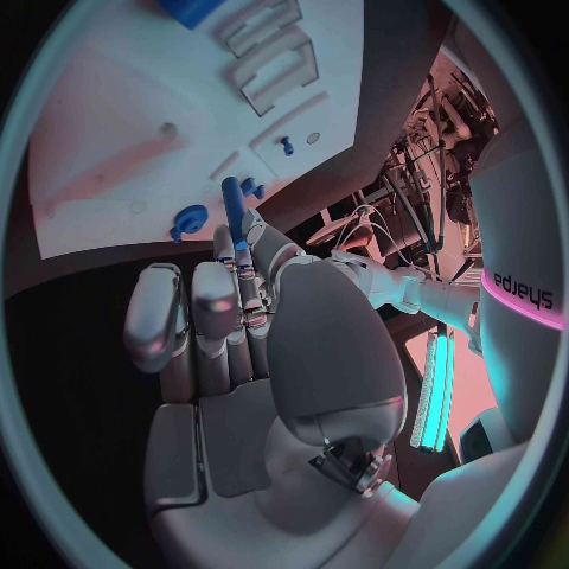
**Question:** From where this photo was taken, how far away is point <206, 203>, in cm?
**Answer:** Approximately 24.6 centimetres.

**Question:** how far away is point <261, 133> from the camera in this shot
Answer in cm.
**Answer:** Approximately 16.6 centimetres.

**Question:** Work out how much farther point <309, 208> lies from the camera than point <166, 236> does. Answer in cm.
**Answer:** Approximately 31.9 centimetres.

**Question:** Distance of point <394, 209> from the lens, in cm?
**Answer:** Approximately 120.5 centimetres.

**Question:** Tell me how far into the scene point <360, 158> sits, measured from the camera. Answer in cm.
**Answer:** Approximately 33.6 centimetres.

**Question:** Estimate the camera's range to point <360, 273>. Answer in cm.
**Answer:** Approximately 33.5 centimetres.

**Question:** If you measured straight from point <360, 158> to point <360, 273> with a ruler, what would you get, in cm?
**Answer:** Approximately 24.6 centimetres.

